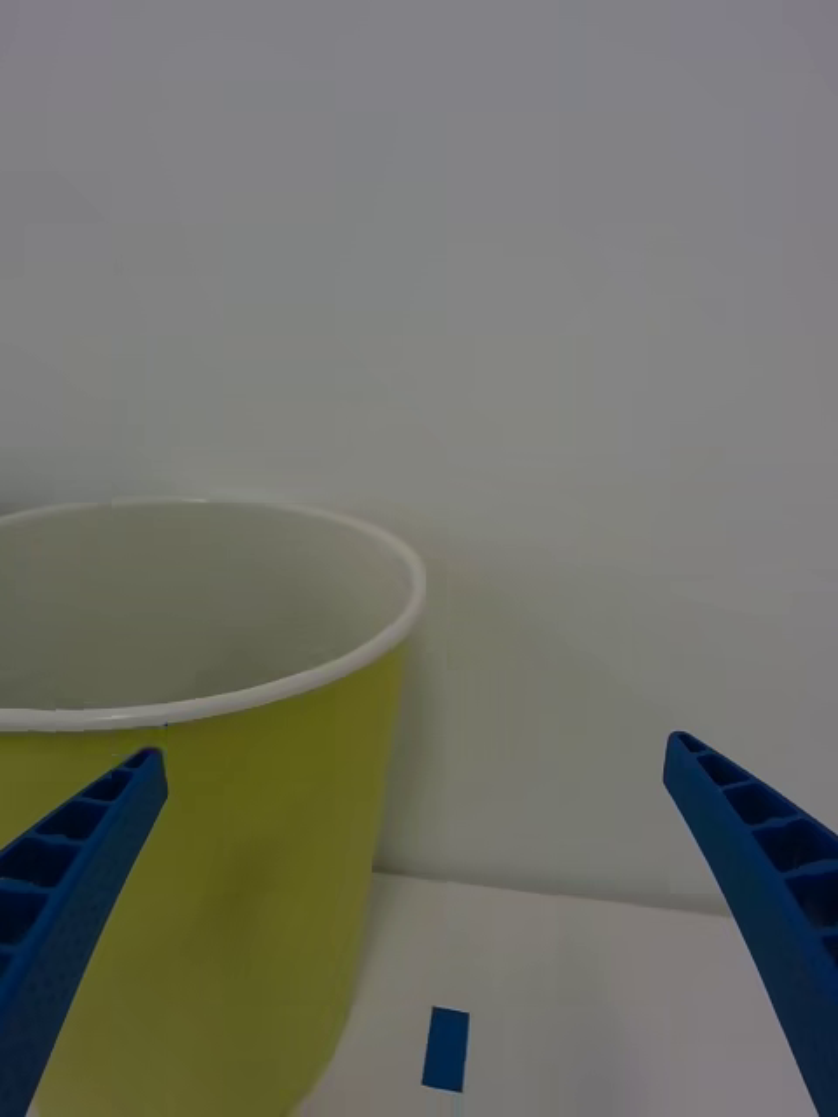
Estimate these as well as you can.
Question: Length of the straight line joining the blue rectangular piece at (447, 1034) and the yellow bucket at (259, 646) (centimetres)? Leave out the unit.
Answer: 21.3

